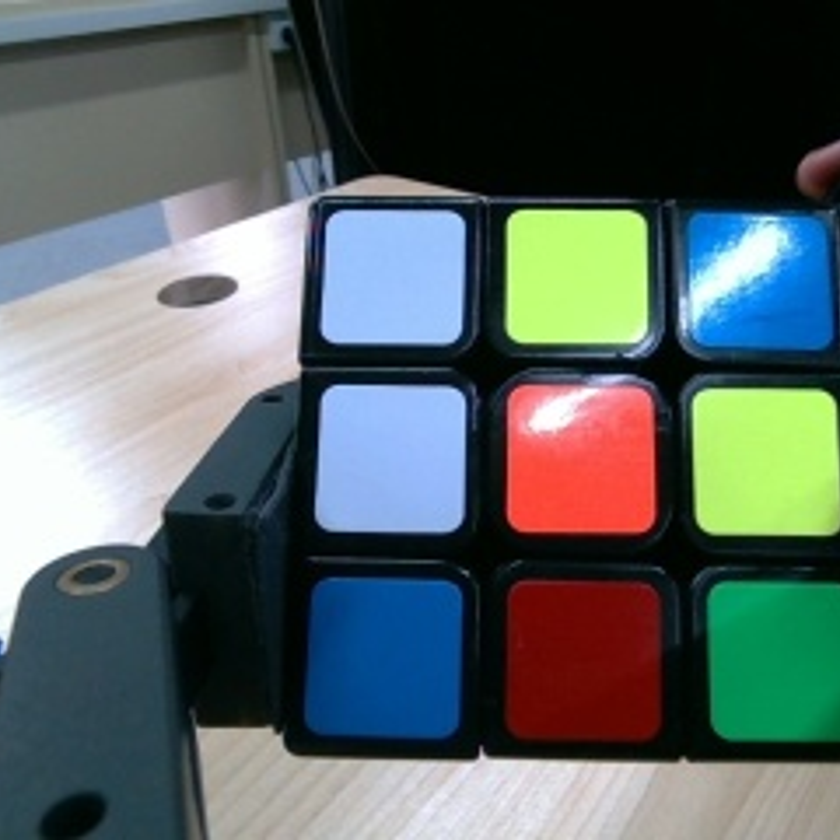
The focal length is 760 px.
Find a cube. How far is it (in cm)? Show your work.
Location: (579, 481)
Edge pixels: (581, 197), (581, 757)
Span in pixels = 757 - 197 = 560 px
Real span: about 6.2 cm
Distance = focal length * real span / span in pixels = 760 * 6.2 / 560 = 8.4 cm
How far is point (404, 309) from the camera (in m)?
0.09
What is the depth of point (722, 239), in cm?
8.9
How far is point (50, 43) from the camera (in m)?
1.40
